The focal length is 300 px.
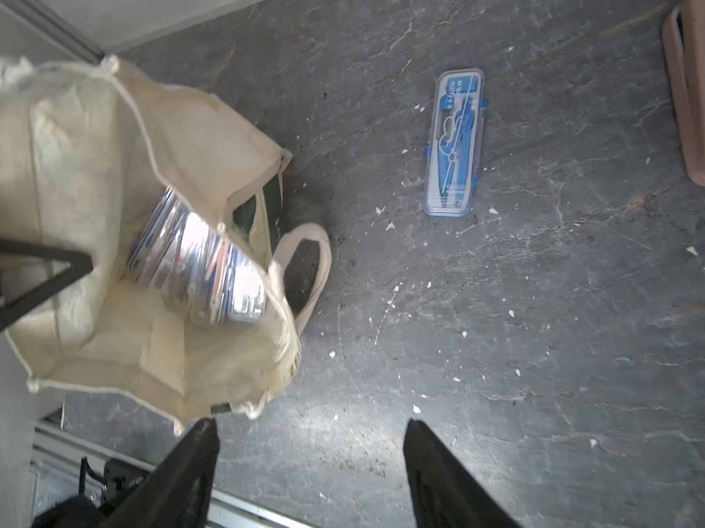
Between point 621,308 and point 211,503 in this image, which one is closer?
point 621,308

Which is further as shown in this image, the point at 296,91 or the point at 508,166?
the point at 296,91

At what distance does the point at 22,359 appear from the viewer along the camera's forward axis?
19.3 cm

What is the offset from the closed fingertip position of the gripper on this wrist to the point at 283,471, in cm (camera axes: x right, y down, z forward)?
(-8.0, 20.2, 28.4)

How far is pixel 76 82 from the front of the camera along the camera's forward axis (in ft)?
0.642

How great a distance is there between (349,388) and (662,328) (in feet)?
1.005

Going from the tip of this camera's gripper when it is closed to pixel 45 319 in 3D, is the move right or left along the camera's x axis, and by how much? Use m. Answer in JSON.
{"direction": "left", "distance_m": 0.235}

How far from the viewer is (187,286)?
1.260 ft

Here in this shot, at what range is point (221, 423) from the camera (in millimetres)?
407

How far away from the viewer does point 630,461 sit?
303mm

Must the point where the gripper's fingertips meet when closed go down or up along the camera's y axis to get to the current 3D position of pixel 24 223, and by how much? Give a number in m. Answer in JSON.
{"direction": "up", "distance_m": 0.078}

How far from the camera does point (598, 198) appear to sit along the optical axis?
33.0 centimetres

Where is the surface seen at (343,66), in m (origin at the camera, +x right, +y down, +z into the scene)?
(-0.014, -0.258, 0.415)

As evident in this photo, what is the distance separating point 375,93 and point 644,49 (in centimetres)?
26.9

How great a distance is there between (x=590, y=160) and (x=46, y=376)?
52.8 centimetres

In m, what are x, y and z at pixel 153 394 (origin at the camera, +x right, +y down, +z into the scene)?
(-0.177, 0.108, 0.244)

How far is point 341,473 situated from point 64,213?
1.249 ft

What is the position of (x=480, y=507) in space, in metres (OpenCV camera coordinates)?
(0.026, 0.047, 0.065)

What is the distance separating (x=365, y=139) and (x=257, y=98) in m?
0.193

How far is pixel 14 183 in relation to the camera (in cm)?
18.3

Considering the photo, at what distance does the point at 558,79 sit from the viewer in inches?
13.80

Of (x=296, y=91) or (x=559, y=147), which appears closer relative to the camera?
(x=559, y=147)

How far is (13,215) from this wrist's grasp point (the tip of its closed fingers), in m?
0.262

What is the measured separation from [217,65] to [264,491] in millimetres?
610

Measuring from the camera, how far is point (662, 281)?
312 mm
